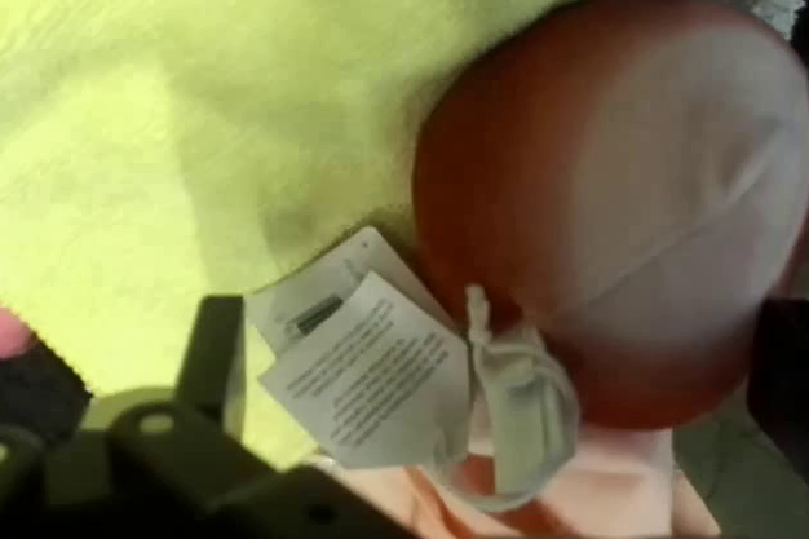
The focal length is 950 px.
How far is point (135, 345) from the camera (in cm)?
20.9
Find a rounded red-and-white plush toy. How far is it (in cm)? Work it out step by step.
Position in the image: (628, 208)
Edges: (524, 319), (771, 30)
Size in pixels = √((771 − 524)² + (319 − 30)²) = 380 px
Physical size ≈ 5.7 cm
Depth = focal length × physical size ÷ size in pixels = 950 × 5.7 ÷ 380 = 14.2 cm
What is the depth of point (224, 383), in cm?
12.7
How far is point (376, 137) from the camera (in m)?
0.160
